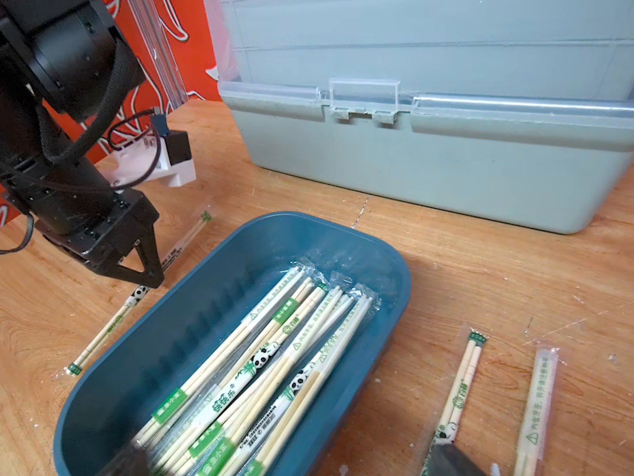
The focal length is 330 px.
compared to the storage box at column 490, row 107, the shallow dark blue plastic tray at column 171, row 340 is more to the left in this shot.
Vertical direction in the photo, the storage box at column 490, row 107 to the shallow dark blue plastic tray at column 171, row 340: down.
